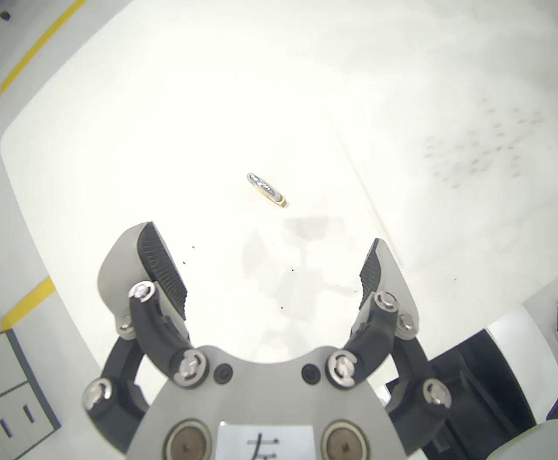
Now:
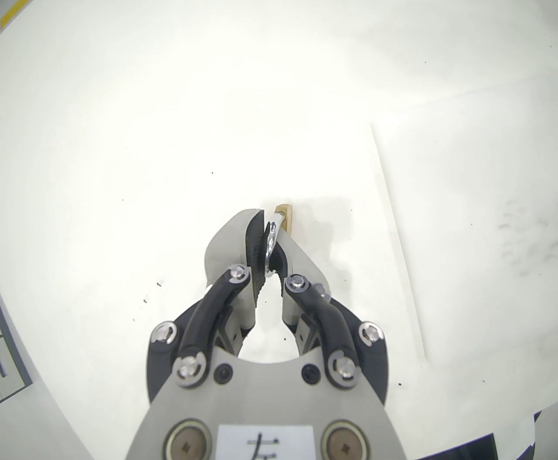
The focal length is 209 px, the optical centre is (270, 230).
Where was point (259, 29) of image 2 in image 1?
[238, 62]
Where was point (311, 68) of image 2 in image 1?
[276, 81]
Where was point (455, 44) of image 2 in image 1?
[367, 45]
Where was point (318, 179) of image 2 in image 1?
[293, 150]
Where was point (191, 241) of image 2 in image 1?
[212, 210]
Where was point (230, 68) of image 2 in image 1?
[223, 90]
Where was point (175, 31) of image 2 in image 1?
[182, 72]
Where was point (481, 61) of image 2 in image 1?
[387, 51]
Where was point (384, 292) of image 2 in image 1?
[356, 219]
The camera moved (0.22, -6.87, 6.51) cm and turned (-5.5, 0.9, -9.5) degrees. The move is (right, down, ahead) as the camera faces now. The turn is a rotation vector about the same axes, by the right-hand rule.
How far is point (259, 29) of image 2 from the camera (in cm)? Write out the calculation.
Same point in image 1: (238, 62)
Lens distortion: too large to triangulate
Depth: about 15.4 cm
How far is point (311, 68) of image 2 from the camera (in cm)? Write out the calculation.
Same point in image 1: (276, 81)
Lens distortion: too large to triangulate
Depth: about 15.2 cm
